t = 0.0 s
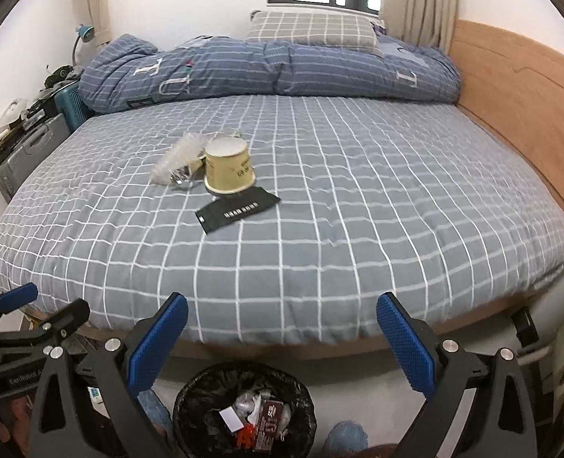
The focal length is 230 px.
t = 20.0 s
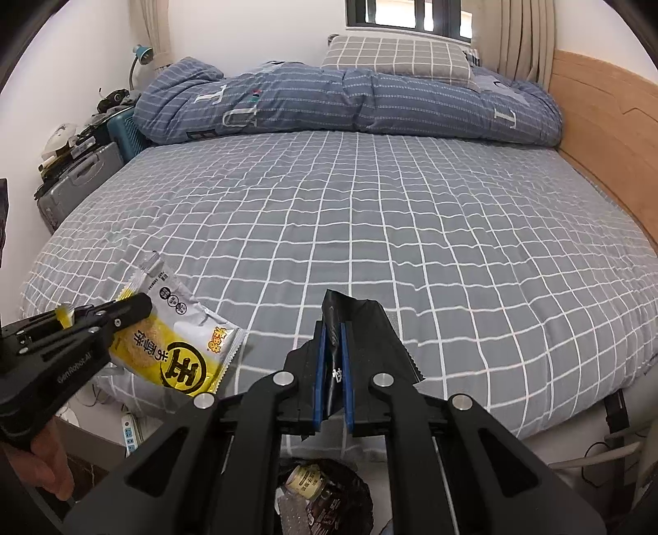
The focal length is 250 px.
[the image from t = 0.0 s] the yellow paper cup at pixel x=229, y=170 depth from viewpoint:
0.337 meters
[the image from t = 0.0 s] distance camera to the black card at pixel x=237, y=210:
0.328 meters
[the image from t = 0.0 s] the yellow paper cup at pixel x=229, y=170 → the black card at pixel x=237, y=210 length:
0.063 meters
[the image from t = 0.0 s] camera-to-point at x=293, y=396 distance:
0.371 meters
